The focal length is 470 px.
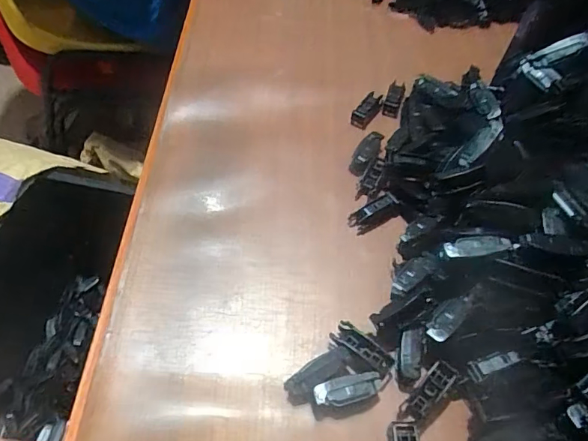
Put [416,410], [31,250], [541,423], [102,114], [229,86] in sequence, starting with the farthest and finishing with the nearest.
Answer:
[102,114] → [31,250] → [229,86] → [416,410] → [541,423]

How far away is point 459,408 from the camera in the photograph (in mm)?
334

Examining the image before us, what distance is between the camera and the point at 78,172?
861mm

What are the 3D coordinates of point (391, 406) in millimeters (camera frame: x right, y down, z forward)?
(69, 132, 331)

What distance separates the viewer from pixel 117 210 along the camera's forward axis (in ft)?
2.806

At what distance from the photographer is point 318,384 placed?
31.6 centimetres

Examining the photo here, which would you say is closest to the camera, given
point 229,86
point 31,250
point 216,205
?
point 216,205

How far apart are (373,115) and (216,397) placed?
1.125ft

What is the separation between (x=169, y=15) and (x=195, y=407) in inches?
30.58

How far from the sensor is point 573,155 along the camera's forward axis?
37.5cm

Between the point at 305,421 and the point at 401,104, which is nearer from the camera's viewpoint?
the point at 305,421

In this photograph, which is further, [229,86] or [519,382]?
[229,86]

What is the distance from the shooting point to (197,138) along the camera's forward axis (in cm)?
47.9

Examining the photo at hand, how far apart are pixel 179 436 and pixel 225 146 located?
0.275 metres

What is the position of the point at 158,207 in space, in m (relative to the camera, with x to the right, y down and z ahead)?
(-0.119, -0.011, 0.415)

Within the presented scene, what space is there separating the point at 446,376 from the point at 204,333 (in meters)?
0.177

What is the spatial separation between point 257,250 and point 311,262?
0.153 ft

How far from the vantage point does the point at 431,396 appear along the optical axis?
12.68 inches

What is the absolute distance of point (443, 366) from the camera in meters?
0.324

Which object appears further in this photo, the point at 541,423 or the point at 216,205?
the point at 216,205

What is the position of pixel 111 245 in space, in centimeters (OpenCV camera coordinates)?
(-35.4, 4.9, 91.9)

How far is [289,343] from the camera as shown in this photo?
1.151 ft

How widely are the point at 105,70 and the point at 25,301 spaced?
1.637 feet
